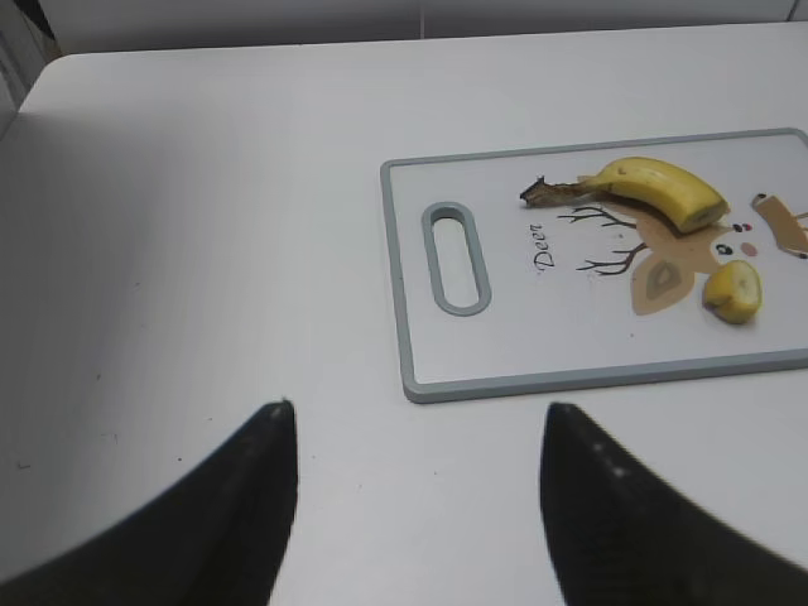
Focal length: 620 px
In reality, the banana located at column 734, row 293 is 0.04 m wide.
The banana located at column 734, row 293 appears at a camera distance of 0.40 m.
